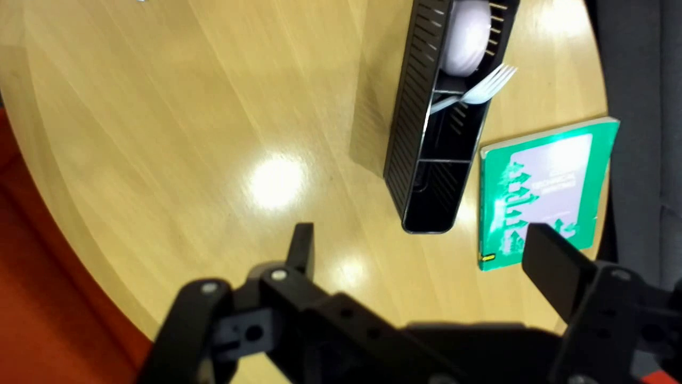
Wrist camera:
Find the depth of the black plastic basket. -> 50.0 centimetres
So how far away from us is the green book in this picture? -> 56.0 centimetres
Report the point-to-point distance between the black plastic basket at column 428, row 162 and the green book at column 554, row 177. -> 20.3 centimetres
